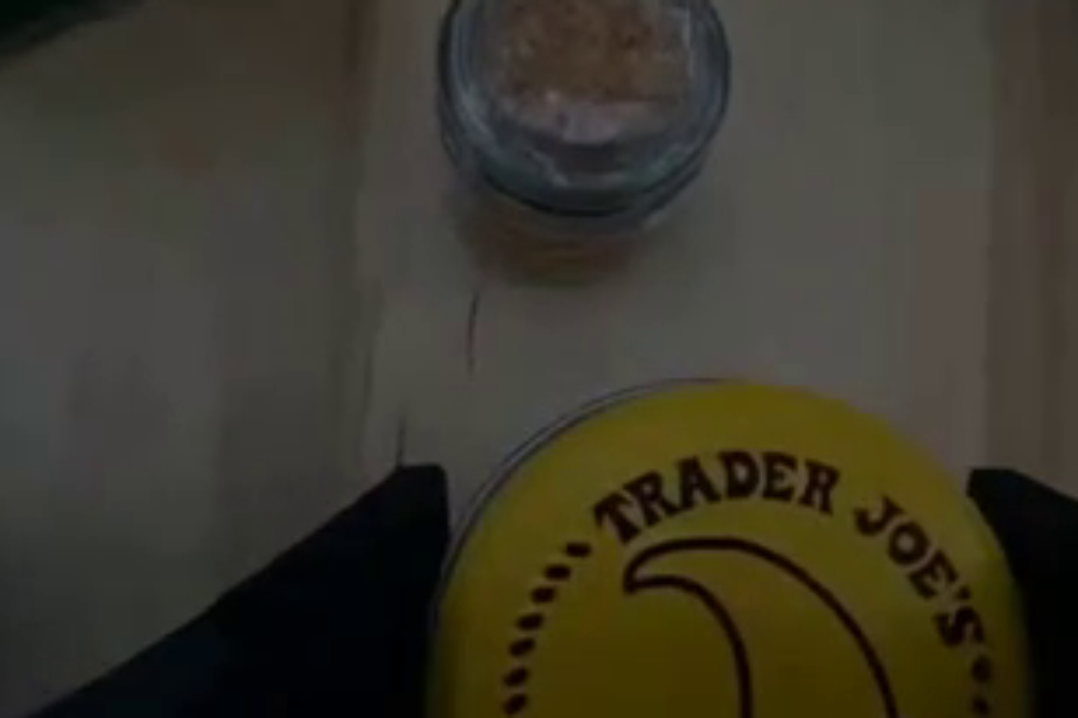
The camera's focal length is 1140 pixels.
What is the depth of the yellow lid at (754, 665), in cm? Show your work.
Physical size ≈ 4.3 cm
Edges: (435, 665), (1023, 665)
Size in the image = 1023 − 435 = 588 px
Distance = focal length × physical size / size in the image = 1140 × 4.3 / 588 = 8.3 cm
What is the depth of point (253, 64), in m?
0.197
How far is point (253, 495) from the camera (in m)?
0.185
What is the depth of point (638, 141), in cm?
14.4
